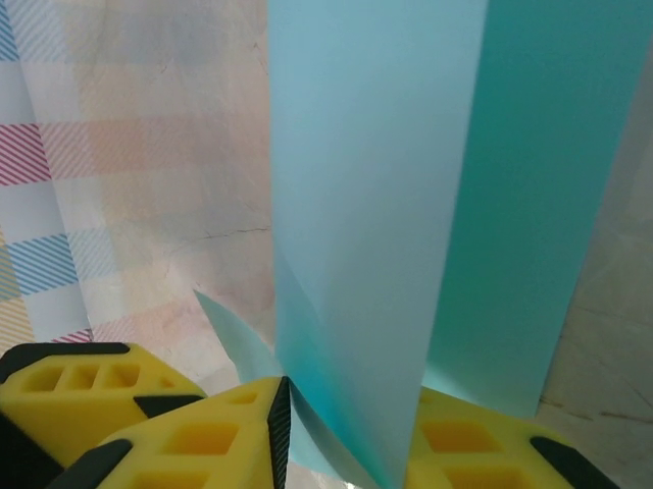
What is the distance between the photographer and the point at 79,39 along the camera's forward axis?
28.7 centimetres

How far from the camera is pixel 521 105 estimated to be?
7.1cm

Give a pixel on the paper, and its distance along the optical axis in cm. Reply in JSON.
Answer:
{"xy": [378, 183], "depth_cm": 7.5}

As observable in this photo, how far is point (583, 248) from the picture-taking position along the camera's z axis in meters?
0.069

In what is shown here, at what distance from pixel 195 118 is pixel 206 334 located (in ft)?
0.390

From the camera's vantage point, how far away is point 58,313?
0.666 metres

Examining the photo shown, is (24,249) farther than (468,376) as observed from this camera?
Yes

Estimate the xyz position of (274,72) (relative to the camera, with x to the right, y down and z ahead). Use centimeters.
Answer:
(-1.4, -5.1, 11.7)

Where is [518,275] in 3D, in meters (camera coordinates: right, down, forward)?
(0.039, 0.006, 0.079)

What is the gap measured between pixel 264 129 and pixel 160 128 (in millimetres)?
99

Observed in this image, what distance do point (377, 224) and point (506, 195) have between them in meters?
0.026

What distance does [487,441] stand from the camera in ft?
0.207

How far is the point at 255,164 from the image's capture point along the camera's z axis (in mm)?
144

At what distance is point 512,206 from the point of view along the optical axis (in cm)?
7.7

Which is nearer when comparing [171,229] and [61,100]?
[171,229]

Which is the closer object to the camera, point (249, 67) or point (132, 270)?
point (249, 67)

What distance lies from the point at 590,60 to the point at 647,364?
5.0 cm

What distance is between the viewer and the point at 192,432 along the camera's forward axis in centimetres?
6.8
